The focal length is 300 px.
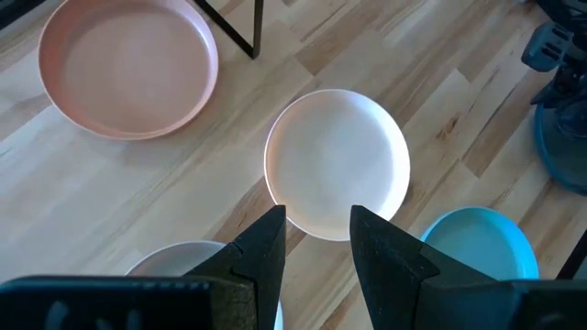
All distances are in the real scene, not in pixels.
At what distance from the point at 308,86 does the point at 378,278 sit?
33.8cm

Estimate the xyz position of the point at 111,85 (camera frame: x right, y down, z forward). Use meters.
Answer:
(-0.213, -0.095, 0.340)

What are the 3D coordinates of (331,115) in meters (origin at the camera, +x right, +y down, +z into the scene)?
(0.047, -0.067, 0.388)

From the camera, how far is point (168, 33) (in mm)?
360

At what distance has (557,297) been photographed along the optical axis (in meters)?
0.04

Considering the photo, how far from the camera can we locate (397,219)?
0.39 metres

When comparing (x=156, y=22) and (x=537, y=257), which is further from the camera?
(x=537, y=257)

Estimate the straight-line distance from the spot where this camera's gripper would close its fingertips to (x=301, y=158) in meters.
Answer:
0.27

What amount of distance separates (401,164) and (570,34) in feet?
0.79

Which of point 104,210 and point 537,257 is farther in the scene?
point 537,257

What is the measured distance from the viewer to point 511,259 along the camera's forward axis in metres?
0.42

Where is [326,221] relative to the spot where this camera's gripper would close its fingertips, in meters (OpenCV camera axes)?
(0.029, 0.048, 0.262)

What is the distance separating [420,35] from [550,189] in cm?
30.8

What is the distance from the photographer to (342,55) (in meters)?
0.41

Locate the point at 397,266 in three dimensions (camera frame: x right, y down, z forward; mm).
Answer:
(24, 23, 69)

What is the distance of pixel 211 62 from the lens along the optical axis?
14.24 inches

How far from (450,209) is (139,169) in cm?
40.3

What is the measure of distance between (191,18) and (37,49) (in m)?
0.17

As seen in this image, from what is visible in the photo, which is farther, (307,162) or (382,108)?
(382,108)

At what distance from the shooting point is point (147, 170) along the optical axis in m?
0.34

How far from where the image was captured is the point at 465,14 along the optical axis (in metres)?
0.46

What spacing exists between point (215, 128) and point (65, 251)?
20.7 cm

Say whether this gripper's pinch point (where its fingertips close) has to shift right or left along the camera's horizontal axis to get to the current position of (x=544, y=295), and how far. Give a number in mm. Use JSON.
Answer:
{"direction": "right", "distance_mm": 20}

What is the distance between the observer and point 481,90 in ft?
1.46

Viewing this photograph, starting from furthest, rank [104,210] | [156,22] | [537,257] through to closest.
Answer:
[537,257]
[156,22]
[104,210]

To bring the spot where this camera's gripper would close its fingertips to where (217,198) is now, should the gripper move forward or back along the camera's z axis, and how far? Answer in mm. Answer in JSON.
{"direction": "forward", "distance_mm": 241}

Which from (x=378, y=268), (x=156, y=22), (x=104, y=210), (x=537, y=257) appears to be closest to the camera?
(x=378, y=268)
